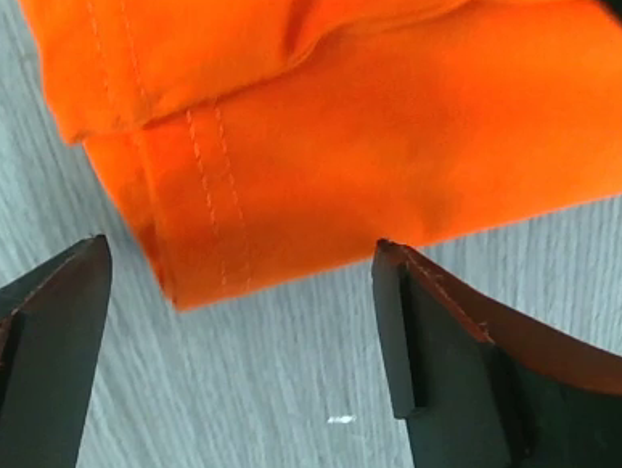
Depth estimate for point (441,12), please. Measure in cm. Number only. 12.5
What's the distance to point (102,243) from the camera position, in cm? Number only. 14.0
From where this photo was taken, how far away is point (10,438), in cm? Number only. 8.8
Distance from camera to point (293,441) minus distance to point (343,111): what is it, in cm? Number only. 7.3
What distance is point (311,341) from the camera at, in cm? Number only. 18.7
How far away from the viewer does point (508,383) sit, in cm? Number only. 8.0
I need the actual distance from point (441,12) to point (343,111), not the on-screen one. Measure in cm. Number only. 2.9
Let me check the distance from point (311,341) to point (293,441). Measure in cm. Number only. 4.3
